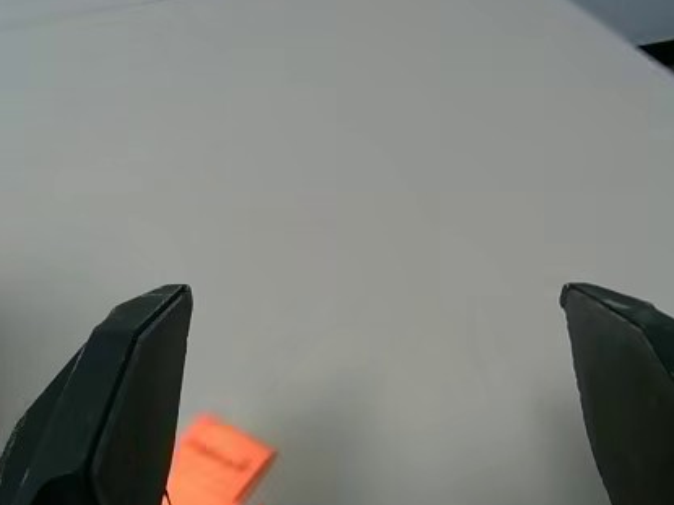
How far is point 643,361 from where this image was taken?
0.300ft

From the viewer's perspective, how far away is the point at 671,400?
0.273 ft

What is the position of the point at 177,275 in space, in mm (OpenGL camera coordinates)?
(-57, -8, -227)

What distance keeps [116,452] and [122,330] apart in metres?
0.023

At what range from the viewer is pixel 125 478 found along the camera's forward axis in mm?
91

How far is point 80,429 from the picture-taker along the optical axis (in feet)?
0.279

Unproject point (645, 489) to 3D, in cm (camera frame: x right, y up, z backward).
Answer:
(4.3, -3.3, -8.7)

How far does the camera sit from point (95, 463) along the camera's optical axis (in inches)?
3.21

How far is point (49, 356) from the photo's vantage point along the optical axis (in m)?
0.204

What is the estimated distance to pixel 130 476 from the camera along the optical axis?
93 millimetres

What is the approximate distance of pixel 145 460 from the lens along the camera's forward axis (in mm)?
100

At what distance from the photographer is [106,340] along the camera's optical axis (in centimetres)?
10.2

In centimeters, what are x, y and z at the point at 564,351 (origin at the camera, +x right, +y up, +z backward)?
(6.9, -3.0, -19.3)
